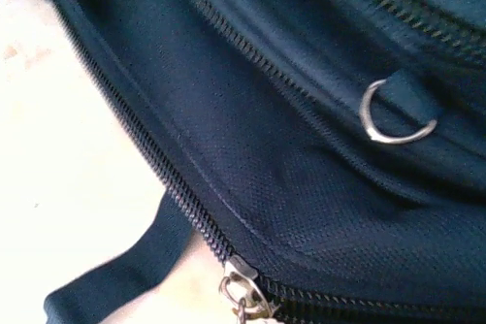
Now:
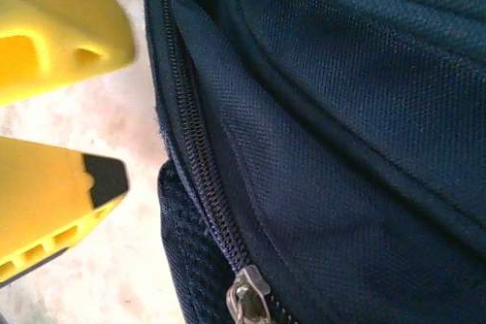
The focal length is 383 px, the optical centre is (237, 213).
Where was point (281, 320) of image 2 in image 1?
moved
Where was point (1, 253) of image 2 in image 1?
out of view
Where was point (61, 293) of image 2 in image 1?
out of view
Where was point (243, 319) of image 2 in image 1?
moved
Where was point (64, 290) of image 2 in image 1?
out of view
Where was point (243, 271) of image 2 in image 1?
moved
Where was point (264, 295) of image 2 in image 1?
moved
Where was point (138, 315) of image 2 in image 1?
out of view
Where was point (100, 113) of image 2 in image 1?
out of view
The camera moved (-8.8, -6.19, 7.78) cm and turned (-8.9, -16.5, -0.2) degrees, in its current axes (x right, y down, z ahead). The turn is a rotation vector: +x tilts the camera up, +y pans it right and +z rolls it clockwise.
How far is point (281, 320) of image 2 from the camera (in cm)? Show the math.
Same point in image 1: it moved, so can't triangulate
Depth ≈ 8.2 cm
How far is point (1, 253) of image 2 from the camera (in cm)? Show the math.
Same point in image 1: out of view, so can't triangulate
Depth ≈ 12.2 cm
